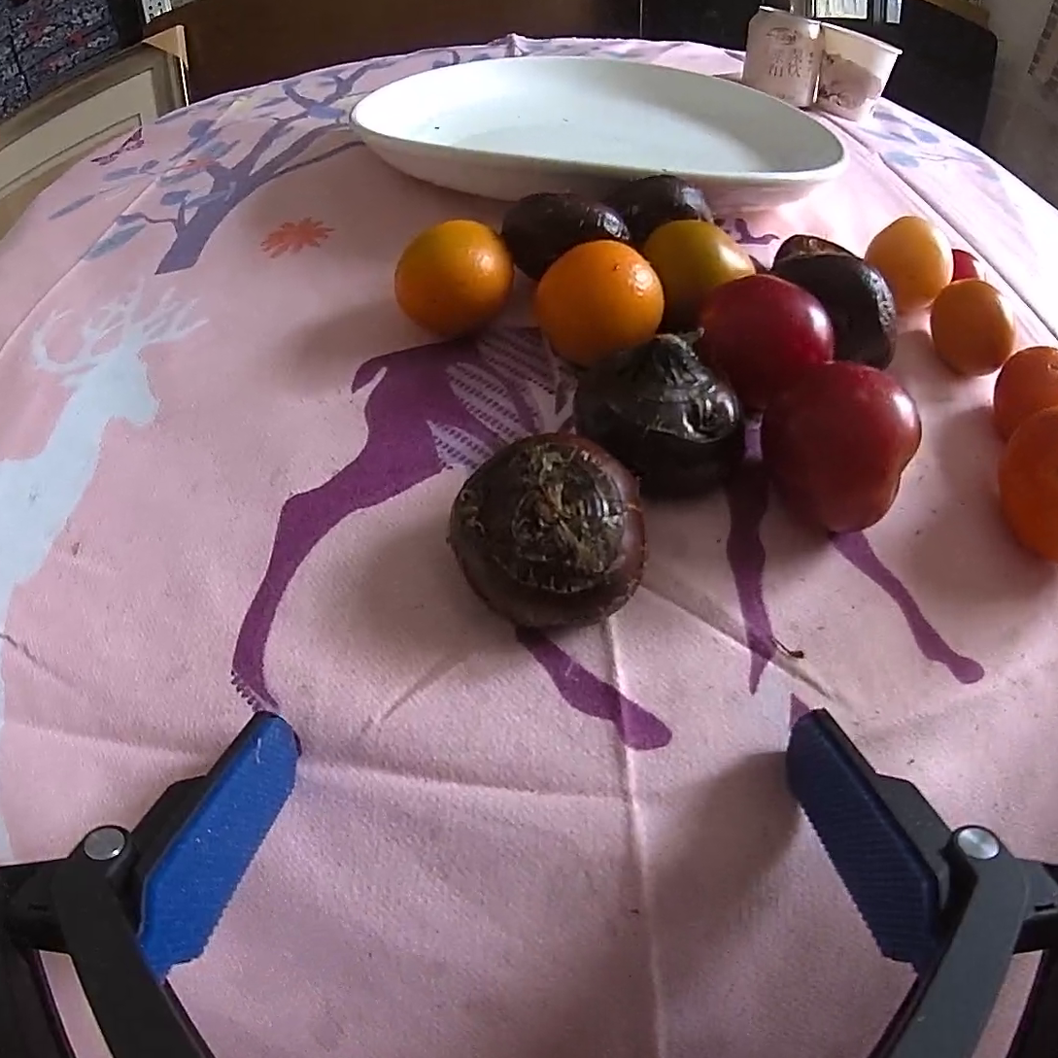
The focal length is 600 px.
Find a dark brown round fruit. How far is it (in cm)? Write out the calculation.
Pixel: (654, 404)
Opposite edges: (604, 359), (724, 479)
Span in the image = sqrt((724 - 604)^2 + (479 - 359)^2) = 170 px
True span: about 4.0 cm
Distance = focal length * true span / span in the image = 600 * 4.0 / 170 = 14.1 cm
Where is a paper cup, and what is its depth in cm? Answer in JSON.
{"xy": [853, 93], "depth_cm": 34.3}
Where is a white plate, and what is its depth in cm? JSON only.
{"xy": [513, 128], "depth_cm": 27.8}
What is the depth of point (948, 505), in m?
0.146
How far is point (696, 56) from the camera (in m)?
0.446
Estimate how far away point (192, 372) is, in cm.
17.2
